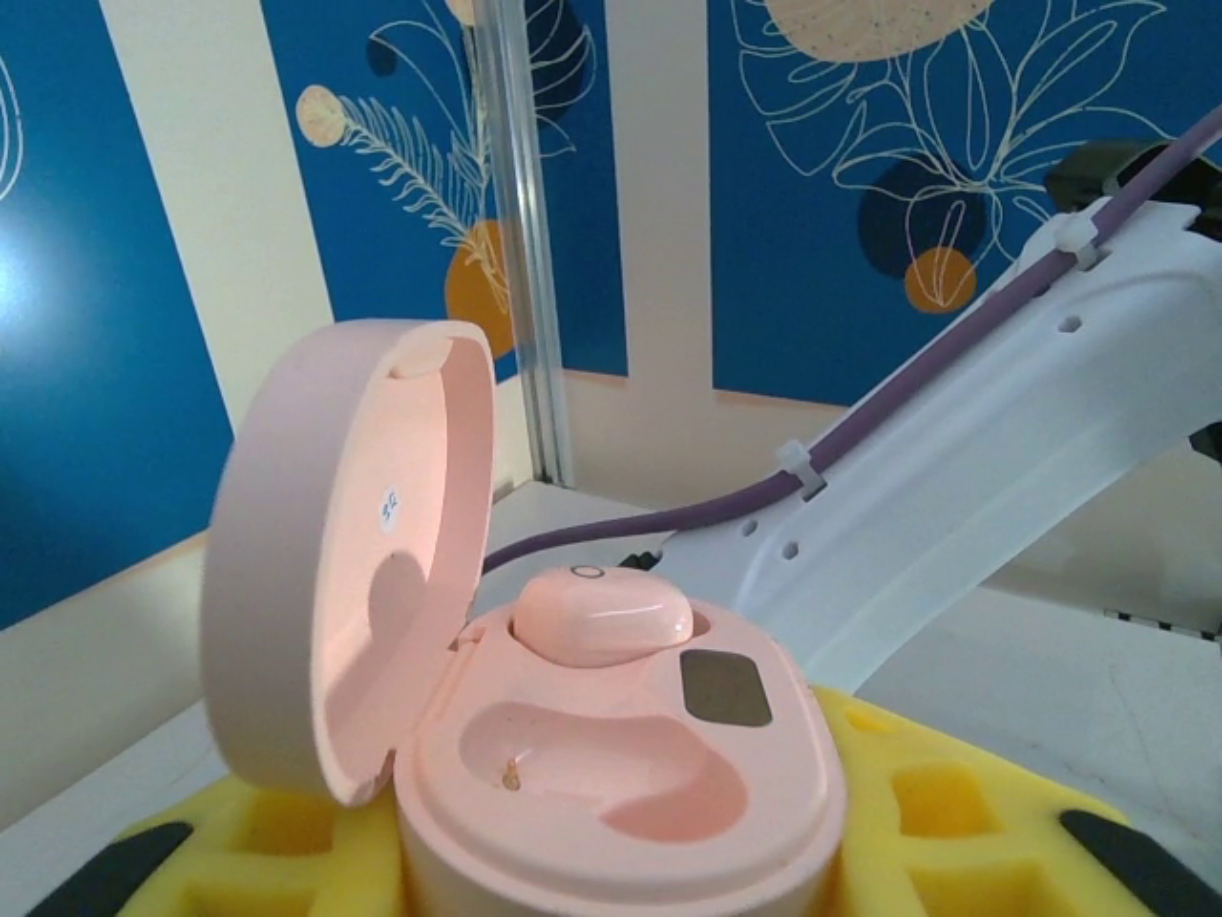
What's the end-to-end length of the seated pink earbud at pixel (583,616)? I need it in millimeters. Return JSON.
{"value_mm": 21}
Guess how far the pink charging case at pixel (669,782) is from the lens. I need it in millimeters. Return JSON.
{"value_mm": 67}
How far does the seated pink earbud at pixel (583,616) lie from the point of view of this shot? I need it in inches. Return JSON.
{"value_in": 3.3}
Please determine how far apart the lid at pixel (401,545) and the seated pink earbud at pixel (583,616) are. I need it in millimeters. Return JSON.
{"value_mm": 23}
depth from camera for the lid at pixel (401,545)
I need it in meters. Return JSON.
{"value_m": 0.089}
